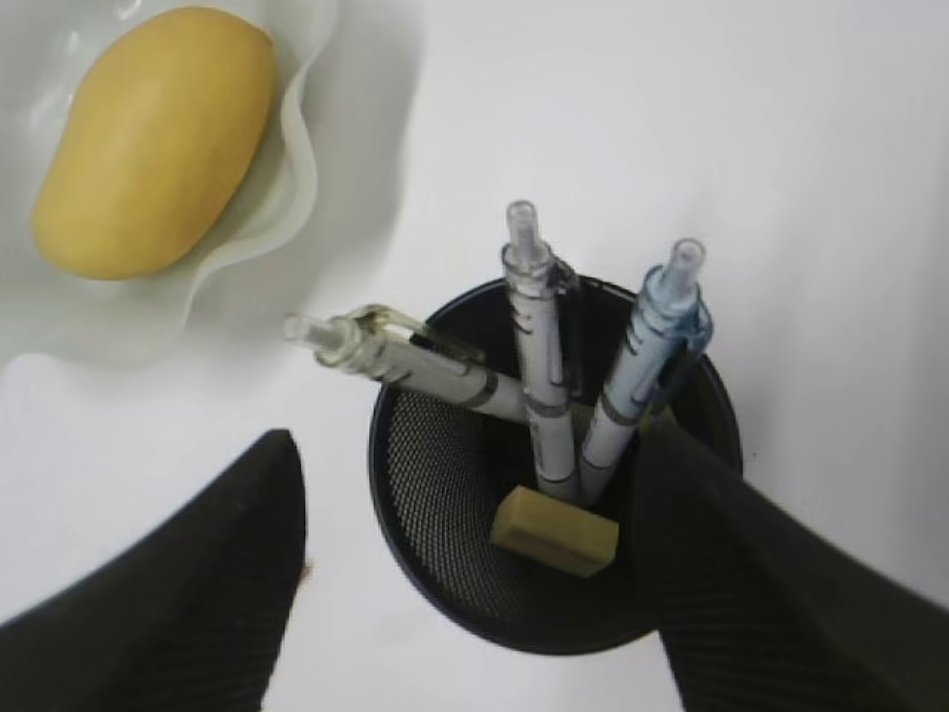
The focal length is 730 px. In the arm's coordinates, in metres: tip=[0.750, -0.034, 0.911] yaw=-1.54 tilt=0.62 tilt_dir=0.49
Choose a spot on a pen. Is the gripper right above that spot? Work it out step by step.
Pen: pixel (670, 315)
Where the gripper would land: (554, 456)
Error right in the picture ≈ 0.033 m
Error up in the picture ≈ 0.029 m
Picture right, in the arm's axes = (cos(yaw), sin(yaw)) = (cos(-1.54), sin(-1.54)) = (0.031, -1.000)
Picture up, in the arm's axes = (-sin(yaw), cos(yaw)) = (1.000, 0.031)
Move = error right × picture right + error up × picture up = 0.033 × (0.031, -1.000) + 0.029 × (1.000, 0.031) = (0.030, -0.032) m
Target = tip + move = (0.750, -0.034) + (0.030, -0.032) = (0.780, -0.066) m
Length of the move = √(0.030² + (-0.032)²) = 0.044 m
Lined up (within 0.02 m)? 0.044 ≥ 0.02, so no
